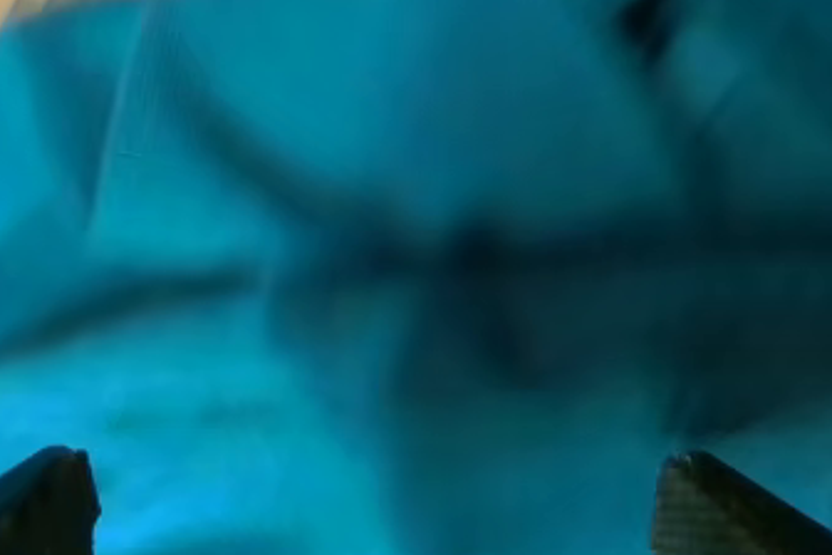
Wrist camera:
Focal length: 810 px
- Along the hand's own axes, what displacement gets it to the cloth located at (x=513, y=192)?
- Right 2.3 centimeters, up 1.7 centimeters, forward 4.9 centimeters.
